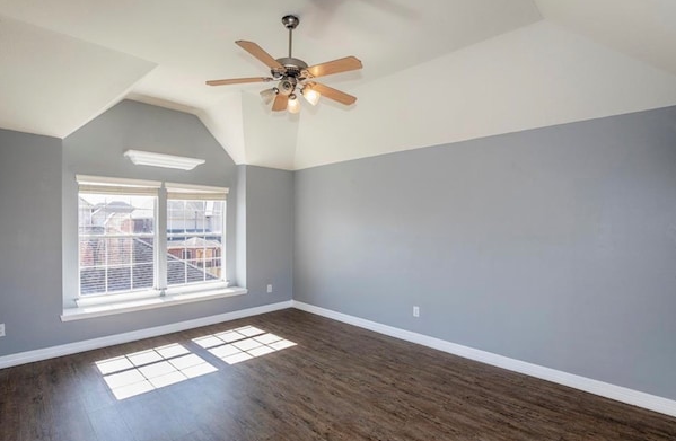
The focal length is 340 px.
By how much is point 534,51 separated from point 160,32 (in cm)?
299

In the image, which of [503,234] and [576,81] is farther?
[503,234]

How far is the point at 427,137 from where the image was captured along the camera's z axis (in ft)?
13.1

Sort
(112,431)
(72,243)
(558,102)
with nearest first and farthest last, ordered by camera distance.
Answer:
(112,431)
(558,102)
(72,243)

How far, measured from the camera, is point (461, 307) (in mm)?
3810

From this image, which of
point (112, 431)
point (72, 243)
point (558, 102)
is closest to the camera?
point (112, 431)

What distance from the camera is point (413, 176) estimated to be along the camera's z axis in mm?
4260

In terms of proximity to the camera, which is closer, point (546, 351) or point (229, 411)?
point (229, 411)

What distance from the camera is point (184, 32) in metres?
2.71

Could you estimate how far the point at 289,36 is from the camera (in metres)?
2.73

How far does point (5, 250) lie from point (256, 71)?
3.08 metres

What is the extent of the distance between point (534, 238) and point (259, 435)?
2.97m

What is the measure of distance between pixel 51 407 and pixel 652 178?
5.14 m

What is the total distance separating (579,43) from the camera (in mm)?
2558

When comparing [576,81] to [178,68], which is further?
[178,68]

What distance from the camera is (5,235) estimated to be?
3392 millimetres

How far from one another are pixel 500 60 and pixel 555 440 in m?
2.97

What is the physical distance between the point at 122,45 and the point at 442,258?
12.4 ft

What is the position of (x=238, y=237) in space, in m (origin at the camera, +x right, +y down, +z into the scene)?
(-1.58, 0.27, 5.41)

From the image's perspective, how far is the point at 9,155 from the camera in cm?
342

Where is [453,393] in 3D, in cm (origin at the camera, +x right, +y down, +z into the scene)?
(102, 152, 295)

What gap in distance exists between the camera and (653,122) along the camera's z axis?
8.82ft

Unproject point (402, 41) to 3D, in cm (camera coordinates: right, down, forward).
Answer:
(54, -150, 284)
